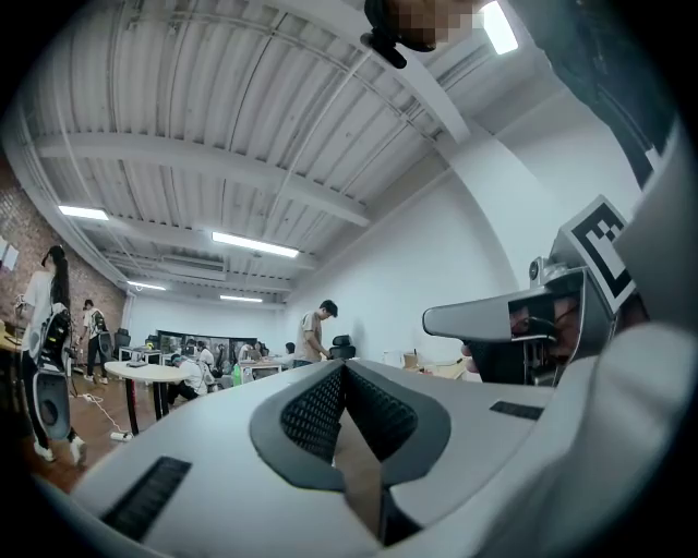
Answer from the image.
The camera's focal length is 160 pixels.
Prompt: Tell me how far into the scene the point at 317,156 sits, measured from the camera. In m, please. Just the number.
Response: 1.65

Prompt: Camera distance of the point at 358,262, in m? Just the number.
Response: 2.73

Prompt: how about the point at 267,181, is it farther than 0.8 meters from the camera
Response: Yes

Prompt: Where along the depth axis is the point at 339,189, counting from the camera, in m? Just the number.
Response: 2.17

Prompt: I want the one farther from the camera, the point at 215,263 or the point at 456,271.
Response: point at 215,263

